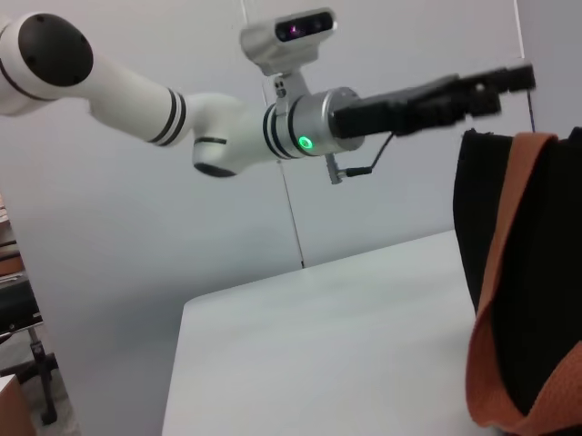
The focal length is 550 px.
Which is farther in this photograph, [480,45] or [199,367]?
[480,45]

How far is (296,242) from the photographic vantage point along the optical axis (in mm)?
867

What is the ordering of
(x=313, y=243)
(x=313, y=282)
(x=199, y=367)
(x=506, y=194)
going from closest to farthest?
1. (x=506, y=194)
2. (x=199, y=367)
3. (x=313, y=282)
4. (x=313, y=243)

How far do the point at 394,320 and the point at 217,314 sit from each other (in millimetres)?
253

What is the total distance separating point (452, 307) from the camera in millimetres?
580

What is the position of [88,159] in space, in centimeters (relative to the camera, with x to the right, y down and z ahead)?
(-30.1, -8.7, 80.0)

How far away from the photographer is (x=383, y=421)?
0.40 meters

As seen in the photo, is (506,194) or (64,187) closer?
(506,194)

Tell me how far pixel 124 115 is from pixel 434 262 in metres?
0.44

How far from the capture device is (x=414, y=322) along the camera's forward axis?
1.844ft

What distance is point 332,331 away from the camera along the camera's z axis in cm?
58.4

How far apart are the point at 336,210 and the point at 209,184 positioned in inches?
7.90

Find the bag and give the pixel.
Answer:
(545,236)

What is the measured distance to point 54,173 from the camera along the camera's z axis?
79.5 cm

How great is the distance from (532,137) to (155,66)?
62.9cm

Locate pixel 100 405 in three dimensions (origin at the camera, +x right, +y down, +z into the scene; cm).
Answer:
(-30.2, 28.6, 85.3)

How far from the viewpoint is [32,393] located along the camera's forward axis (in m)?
2.65

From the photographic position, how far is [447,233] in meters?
0.87
